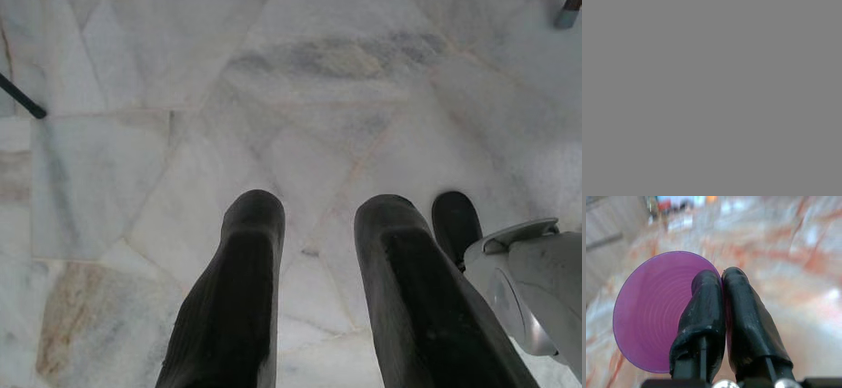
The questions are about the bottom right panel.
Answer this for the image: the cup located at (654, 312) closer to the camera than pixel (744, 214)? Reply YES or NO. YES.
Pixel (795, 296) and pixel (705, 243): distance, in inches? About 11.2 in.
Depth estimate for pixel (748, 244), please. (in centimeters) About 35.5 cm.
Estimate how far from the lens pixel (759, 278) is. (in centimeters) About 26.2 cm.
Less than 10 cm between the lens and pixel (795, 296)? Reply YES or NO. NO.
